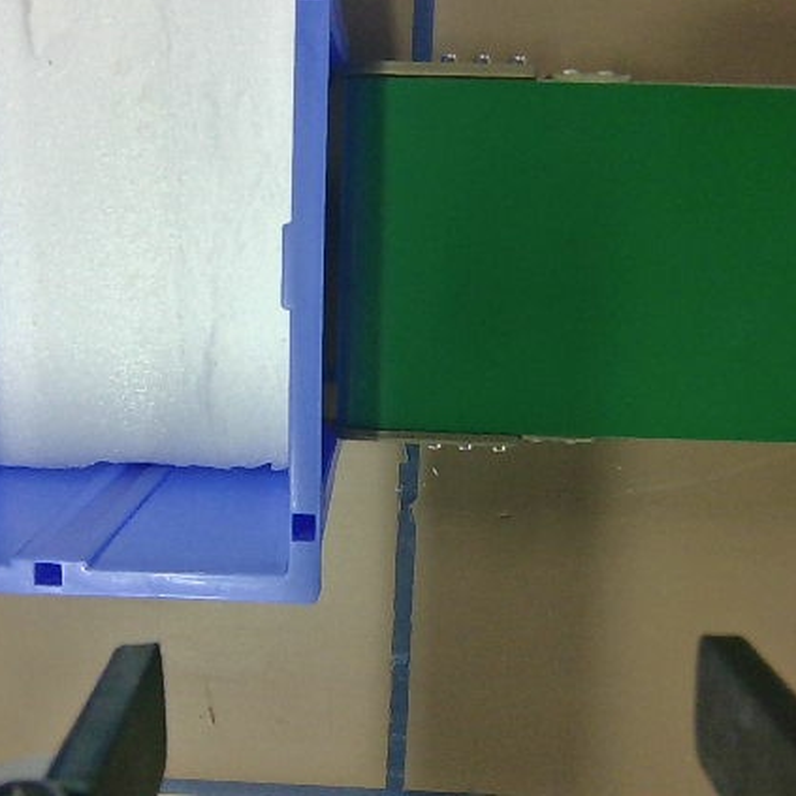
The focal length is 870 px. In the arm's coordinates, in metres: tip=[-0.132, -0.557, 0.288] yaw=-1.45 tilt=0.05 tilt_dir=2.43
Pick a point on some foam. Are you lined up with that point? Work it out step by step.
Foam: at (121, 42)
Spot straight below the gripper: (404, 412)
Offset right in the image ≈ -0.125 m
Offset up in the image ≈ 0.162 m
Image right, in the arm's axes = (cos(yaw), sin(yaw)) = (cos(-1.45), sin(-1.45)) = (0.121, -0.993)
Image up, in the arm's axes = (-sin(yaw), cos(yaw)) = (0.993, 0.121)
Move = offset right × image right + offset up × image up = -0.125 × (0.121, -0.993) + 0.162 × (0.993, 0.121) = (0.146, 0.144) m
Goal = tip + move = (-0.132, -0.557) + (0.146, 0.144) = (0.014, -0.413) m
Length of the move = √(0.146² + 0.144²) = 0.205 m
Lined up (within 0.02 m)? 0.205 ≥ 0.02, so no
